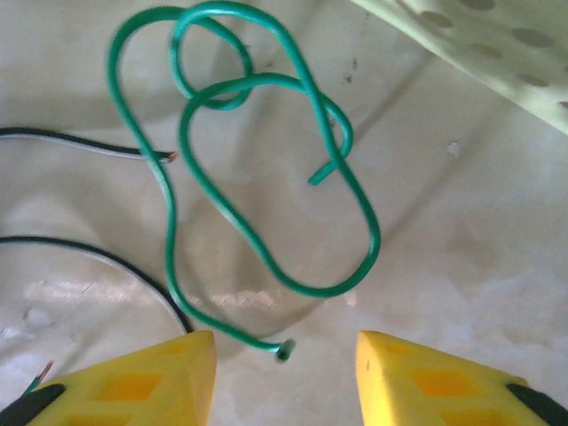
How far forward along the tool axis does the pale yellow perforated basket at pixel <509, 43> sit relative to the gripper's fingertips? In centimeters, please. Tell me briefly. Estimated 1.5 cm.
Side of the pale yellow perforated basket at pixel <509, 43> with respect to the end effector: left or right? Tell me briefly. Confirmed: right.
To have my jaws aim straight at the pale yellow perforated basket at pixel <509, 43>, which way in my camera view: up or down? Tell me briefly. In the picture, up.
